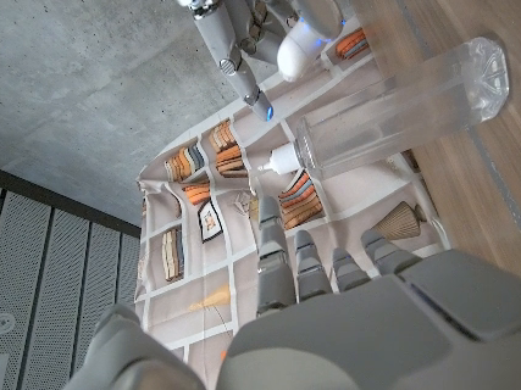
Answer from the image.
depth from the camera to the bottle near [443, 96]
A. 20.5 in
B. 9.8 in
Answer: B. 9.8 in
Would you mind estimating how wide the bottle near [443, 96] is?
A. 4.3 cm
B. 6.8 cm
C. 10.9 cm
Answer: B. 6.8 cm
